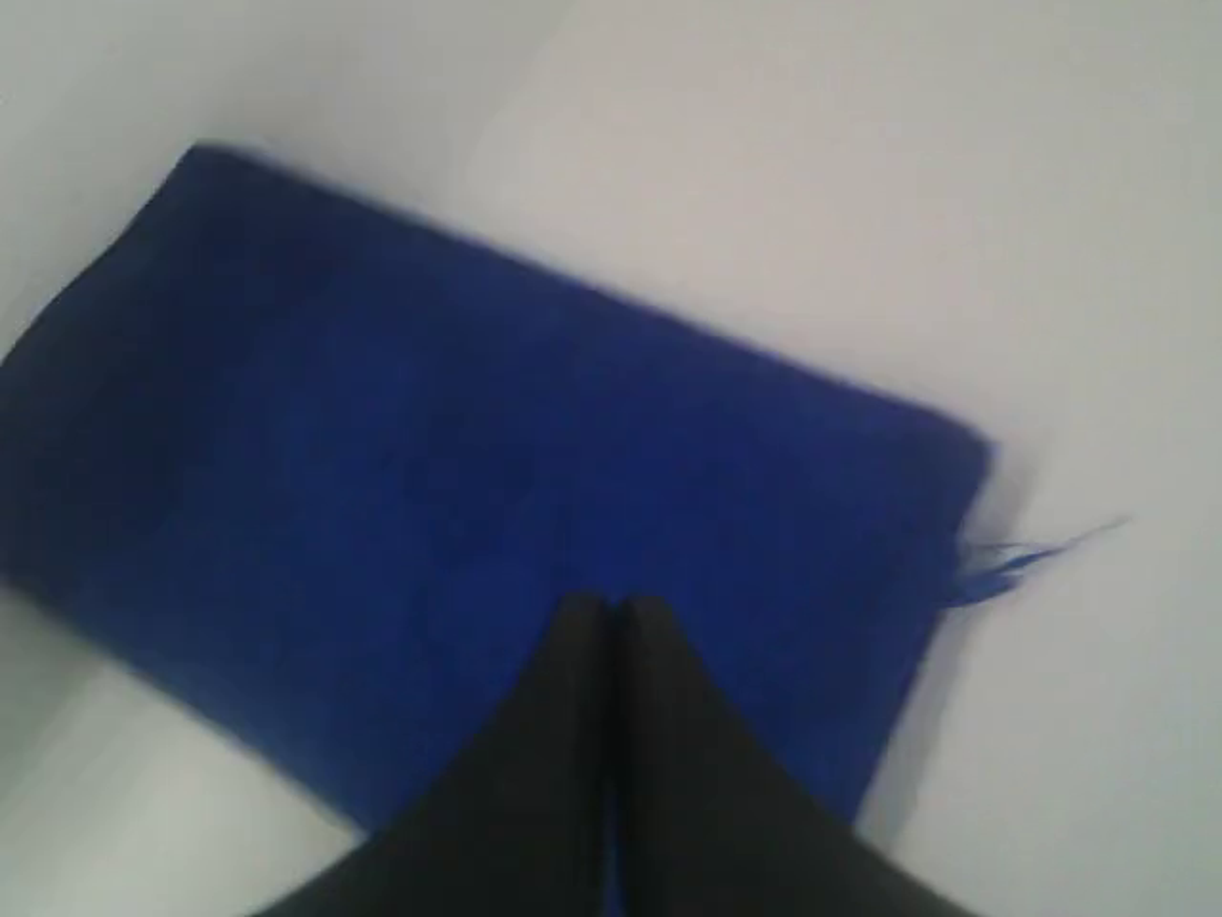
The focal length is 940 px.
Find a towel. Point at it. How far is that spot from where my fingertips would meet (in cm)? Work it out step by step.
Where the fingertips would meet: at (604, 668), depth ≈ 12.0 cm
Towel: at (478, 419), depth ≈ 28.8 cm
Forward = object depth - fingertip depth = 28.8 - 12.0 = 16.8 cm
Right of the fingertips ≈ -3.9 cm
Down from the fingertips ≈ -3.2 cm
Total distance = sqrt(forward^2 + right^2 + down^2) = sqrt(16.8^2 + (-3.9)^2 + (-3.2)^2) = 17.5 cm
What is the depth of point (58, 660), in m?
0.296
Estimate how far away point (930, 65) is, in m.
0.317
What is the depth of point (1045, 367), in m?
0.272
